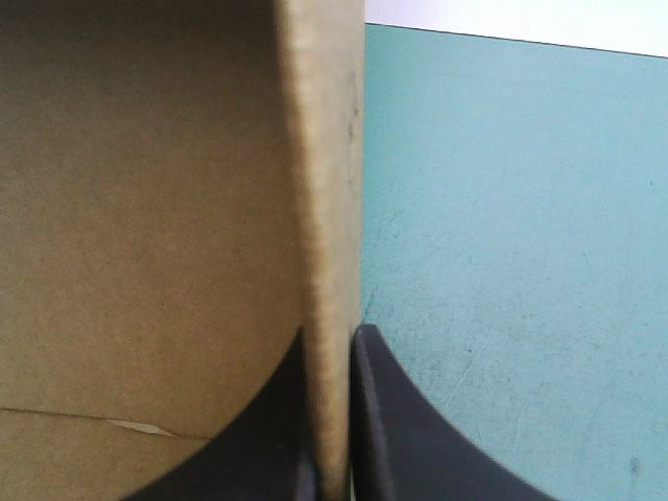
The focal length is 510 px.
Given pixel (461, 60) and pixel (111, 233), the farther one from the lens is pixel (461, 60).
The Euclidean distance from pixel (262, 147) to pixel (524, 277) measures 29.6 cm.
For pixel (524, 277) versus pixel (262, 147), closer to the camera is pixel (262, 147).
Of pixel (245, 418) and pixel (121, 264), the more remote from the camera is pixel (121, 264).
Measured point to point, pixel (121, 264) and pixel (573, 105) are 41.8 cm apart.
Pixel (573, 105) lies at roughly 45.8 cm from the camera.
